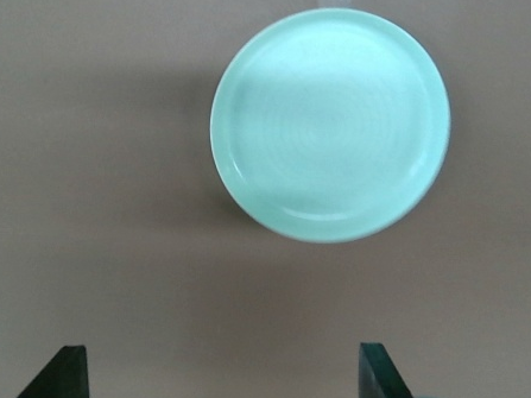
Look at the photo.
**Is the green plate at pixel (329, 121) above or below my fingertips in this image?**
Above.

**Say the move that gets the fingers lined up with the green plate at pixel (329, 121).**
Right 7.1 cm / up 9.1 cm.

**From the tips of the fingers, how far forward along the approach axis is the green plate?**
21.4 cm.

